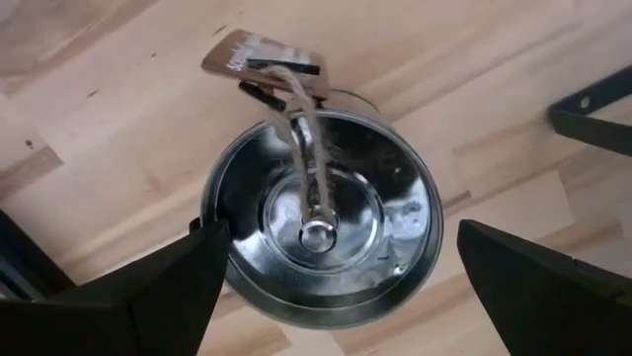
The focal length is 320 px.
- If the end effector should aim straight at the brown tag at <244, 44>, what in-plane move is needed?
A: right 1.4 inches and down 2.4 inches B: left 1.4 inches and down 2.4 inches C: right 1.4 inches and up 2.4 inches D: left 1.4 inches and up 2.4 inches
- D
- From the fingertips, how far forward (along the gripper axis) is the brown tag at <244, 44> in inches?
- 0.7 inches
